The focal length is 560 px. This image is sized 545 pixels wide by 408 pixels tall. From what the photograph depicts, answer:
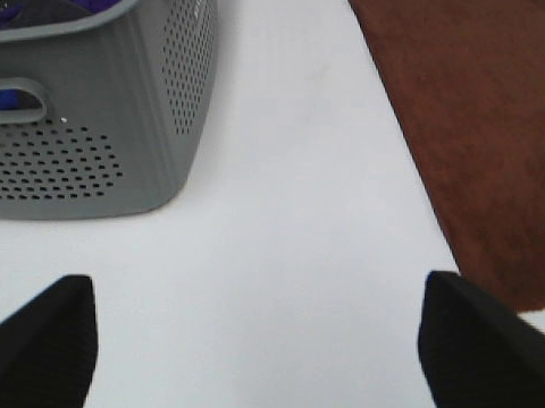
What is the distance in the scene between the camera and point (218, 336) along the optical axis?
0.403m

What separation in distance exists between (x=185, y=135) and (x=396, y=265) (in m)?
0.201

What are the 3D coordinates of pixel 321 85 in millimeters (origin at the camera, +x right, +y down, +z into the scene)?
(50, -120, 560)

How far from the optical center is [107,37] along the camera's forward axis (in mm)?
328

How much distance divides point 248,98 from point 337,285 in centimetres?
22.4

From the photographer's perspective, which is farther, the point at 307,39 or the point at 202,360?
the point at 307,39

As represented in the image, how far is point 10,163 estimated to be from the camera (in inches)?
15.99

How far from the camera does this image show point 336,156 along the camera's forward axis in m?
0.499

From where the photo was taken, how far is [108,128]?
0.383 meters

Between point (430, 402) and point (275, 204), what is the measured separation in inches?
7.39

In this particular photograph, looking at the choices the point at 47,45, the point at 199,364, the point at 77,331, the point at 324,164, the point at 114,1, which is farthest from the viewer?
the point at 114,1

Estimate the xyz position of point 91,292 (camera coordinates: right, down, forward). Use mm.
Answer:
(-38, 19, 118)

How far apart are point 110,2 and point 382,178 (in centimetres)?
35.7

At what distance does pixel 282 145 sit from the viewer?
1.678ft

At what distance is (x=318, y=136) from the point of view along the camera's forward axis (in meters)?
0.516

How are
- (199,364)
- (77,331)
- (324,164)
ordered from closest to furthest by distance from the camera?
1. (77,331)
2. (199,364)
3. (324,164)

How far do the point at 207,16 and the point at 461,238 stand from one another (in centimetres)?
30.3

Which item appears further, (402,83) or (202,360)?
(402,83)

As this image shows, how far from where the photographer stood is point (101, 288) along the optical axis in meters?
0.431

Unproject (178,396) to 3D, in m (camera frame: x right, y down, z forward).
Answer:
(-0.062, 0.126, 0.379)

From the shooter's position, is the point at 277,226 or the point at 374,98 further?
the point at 374,98

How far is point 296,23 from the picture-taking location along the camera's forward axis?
0.627 meters

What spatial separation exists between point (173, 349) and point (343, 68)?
13.03 inches
